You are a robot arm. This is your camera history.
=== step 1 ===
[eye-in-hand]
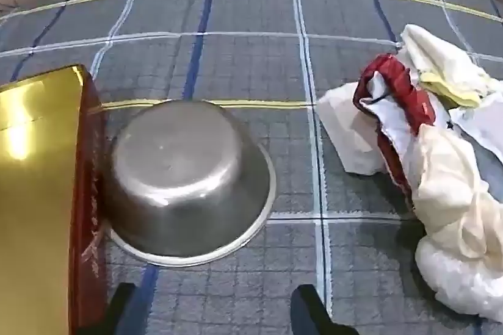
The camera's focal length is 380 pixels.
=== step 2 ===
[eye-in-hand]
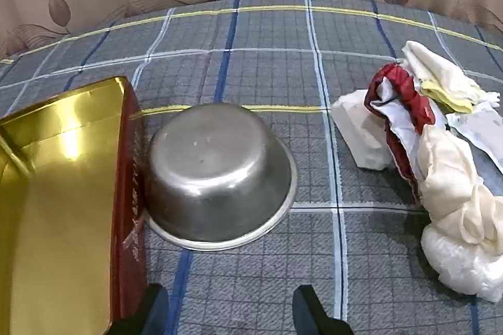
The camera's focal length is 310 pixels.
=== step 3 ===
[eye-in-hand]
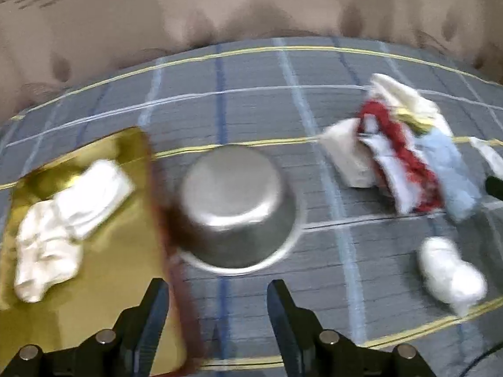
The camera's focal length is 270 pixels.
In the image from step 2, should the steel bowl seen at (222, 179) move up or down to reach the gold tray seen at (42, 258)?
down
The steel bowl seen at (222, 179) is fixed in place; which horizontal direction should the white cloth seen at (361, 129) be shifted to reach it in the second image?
left
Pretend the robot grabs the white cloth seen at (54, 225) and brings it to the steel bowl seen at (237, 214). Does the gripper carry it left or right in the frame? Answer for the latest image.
right
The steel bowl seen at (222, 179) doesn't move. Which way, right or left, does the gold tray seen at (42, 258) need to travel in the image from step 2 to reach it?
right
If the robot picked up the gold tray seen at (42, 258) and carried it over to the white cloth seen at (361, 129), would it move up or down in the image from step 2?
up
